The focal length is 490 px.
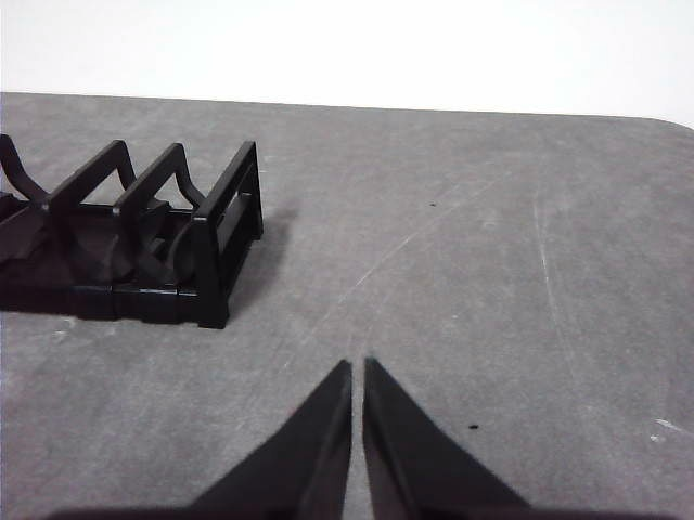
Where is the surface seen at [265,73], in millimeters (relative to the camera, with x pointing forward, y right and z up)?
(676, -125, 256)

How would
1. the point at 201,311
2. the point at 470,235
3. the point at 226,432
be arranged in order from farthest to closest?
the point at 470,235 → the point at 201,311 → the point at 226,432

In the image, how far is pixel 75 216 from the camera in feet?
1.269

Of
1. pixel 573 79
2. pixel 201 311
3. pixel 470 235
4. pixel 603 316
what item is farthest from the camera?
pixel 573 79

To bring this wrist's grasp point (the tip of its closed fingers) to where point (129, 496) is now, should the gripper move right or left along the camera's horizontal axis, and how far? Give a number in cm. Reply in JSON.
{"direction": "left", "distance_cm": 10.0}

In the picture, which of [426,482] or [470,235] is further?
[470,235]

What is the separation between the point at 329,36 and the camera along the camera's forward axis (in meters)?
0.649

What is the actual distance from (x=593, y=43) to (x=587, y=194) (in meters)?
0.285

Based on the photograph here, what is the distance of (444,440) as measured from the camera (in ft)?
0.272

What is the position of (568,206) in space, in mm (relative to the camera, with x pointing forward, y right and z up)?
(462, 200, 49)

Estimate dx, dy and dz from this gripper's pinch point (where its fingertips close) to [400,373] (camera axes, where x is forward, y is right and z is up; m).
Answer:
(0.157, 0.025, -0.036)

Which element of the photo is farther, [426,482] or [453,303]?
[453,303]

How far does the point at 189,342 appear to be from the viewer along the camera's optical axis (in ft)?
0.965

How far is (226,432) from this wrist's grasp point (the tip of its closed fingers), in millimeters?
148

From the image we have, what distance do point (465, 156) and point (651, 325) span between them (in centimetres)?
29.1

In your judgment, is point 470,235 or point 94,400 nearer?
point 94,400

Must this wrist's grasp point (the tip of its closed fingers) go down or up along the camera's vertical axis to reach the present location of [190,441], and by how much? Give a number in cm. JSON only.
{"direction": "down", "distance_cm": 5.9}

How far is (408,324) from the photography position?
1.031 feet

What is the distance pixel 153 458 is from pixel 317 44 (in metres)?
0.572

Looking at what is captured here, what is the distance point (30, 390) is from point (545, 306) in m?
0.313

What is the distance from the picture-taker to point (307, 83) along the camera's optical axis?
684 mm

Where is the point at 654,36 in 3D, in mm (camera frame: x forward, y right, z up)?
(637, 389, 290)

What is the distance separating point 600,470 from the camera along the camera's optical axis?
0.233m

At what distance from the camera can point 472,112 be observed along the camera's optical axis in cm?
69.6

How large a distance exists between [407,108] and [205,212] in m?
0.492

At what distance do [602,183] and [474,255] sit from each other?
0.711 feet

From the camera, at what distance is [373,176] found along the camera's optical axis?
1.650 feet
